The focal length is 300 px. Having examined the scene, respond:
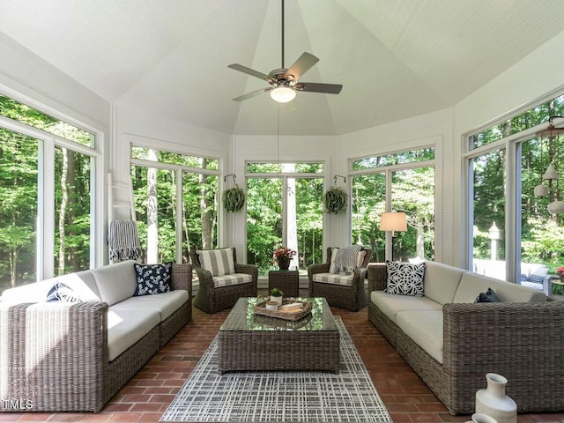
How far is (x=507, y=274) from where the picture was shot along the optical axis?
3.33 meters

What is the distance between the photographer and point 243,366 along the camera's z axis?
97.7 inches

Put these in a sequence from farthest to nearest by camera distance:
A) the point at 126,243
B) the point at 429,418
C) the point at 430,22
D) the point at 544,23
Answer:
1. the point at 126,243
2. the point at 430,22
3. the point at 544,23
4. the point at 429,418

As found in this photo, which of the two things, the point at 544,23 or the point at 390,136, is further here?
the point at 390,136

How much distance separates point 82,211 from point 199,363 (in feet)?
8.20

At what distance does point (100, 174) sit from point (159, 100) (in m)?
1.41

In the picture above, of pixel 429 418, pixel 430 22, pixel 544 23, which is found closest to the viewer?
pixel 429 418

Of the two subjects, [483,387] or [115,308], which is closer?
[483,387]

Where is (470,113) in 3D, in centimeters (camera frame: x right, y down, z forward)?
(253, -132, 398)

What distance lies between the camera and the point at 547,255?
2910mm

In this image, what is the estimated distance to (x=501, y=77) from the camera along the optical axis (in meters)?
3.35

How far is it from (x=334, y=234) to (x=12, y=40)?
502 cm

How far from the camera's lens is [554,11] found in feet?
8.15

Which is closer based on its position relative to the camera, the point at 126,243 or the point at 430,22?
the point at 430,22

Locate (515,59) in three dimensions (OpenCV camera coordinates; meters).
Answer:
(2.44, -1.59, 3.09)

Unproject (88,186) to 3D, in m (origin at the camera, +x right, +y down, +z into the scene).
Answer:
(-2.56, -0.33, 3.92)

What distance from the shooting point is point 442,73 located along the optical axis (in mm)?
3855

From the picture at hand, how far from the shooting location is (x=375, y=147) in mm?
5305

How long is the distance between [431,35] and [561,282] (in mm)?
2883

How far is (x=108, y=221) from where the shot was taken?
4.09 metres

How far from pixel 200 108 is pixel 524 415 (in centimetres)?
518

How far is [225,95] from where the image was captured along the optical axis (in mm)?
4840

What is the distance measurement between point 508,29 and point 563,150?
1.26 metres
